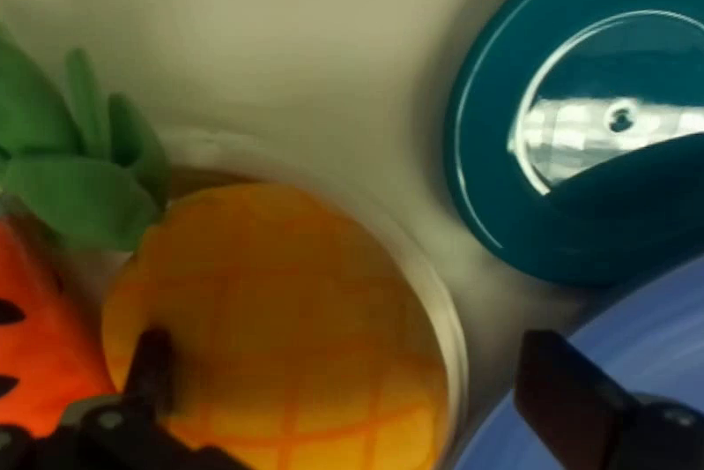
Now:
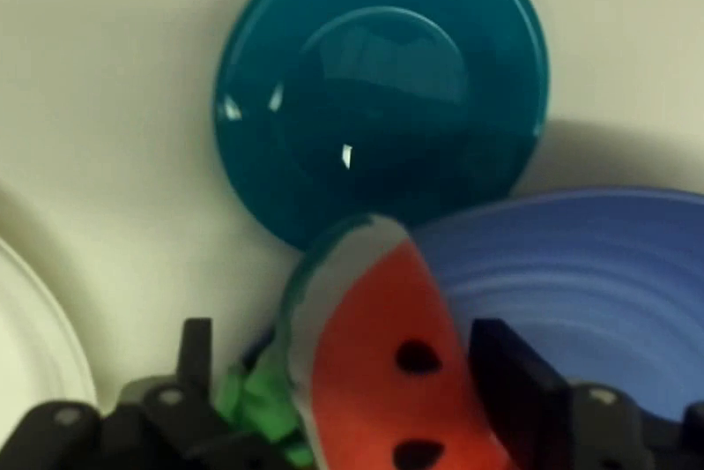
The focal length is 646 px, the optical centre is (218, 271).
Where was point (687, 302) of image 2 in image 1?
out of view
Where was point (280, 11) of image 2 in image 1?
[520, 33]
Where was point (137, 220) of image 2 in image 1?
hidden
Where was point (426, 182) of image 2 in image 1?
[689, 201]
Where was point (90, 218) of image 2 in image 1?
hidden
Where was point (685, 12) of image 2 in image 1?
out of view
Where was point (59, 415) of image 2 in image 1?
on the gripper
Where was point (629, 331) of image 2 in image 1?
out of view
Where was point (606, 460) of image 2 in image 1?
on the gripper
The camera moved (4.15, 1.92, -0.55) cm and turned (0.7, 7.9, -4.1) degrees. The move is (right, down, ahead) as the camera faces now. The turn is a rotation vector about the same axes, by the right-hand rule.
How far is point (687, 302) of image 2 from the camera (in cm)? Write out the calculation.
Match in image 1: out of view, so can't triangulate
Estimated depth ≈ 21.4 cm
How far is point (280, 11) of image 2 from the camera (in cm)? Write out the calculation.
Match in image 1: (520, 33)
Lens distortion: small
Corrected for the turn = (520, 33) rotated by (-0.7, -7.9, 4.1) degrees = (431, 72)
Shift in x = 431 - 280 = 151 px
Pixels from centre = 431 - 218 = 213 px
Depth = (focal length × move right - pixels from centre × move ahead) / shift = (646 × 4.15 - 213 × (-0.55)) / 151 = (2680.9 - (-117.15)) / 151 = 2798.05 / 151 = 18.5 cm
